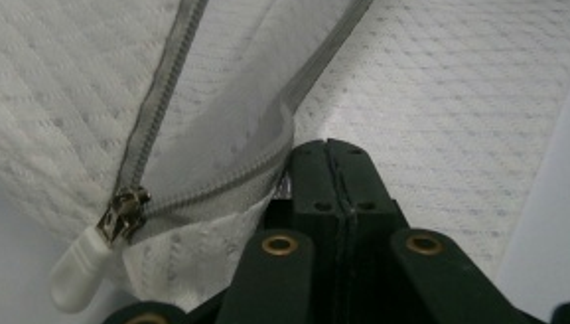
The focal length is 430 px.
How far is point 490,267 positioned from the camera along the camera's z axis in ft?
0.359

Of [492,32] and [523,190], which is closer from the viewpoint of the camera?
[523,190]

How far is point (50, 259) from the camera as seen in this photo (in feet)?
0.344

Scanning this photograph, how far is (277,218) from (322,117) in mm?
42

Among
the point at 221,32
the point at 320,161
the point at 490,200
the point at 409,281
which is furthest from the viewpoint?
the point at 221,32

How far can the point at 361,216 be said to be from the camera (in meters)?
0.074

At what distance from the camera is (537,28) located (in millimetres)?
152

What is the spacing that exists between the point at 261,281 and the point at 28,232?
78 mm

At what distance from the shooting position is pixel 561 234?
114mm

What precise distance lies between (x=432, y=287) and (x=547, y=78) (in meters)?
0.114

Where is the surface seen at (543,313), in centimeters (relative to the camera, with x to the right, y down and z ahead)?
(6.1, 3.6, 10.2)

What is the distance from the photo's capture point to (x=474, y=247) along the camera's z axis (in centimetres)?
11.2

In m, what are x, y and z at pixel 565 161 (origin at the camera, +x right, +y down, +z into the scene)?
(0.082, 0.000, 0.126)

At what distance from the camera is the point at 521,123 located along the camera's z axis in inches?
5.18

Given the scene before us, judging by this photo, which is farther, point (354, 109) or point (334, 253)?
point (354, 109)

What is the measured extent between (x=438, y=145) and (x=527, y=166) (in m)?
0.026

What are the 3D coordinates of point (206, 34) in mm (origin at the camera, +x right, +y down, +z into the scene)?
(-26, -42, 141)

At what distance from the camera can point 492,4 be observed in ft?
0.518

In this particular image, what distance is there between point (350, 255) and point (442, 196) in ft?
0.182

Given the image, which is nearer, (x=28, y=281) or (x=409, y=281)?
(x=409, y=281)

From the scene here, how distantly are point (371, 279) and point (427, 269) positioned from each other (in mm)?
15

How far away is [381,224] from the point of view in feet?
0.244

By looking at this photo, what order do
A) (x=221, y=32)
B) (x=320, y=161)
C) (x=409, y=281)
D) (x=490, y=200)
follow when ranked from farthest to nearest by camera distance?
(x=221, y=32) > (x=490, y=200) > (x=320, y=161) > (x=409, y=281)
